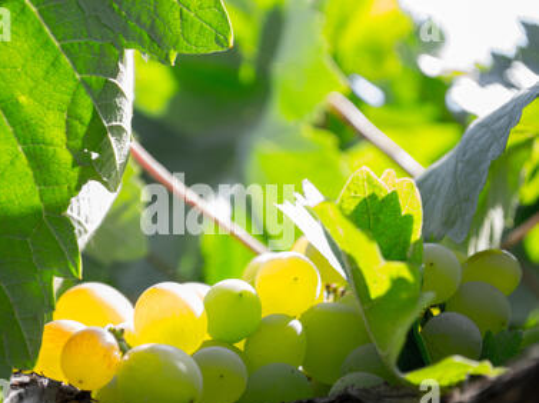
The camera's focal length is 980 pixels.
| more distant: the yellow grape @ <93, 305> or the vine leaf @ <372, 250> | The yellow grape. |
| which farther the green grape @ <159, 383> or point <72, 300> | Point <72, 300>. |
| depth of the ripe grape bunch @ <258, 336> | 18.9 centimetres. |
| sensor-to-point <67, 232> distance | 18.1 centimetres. |
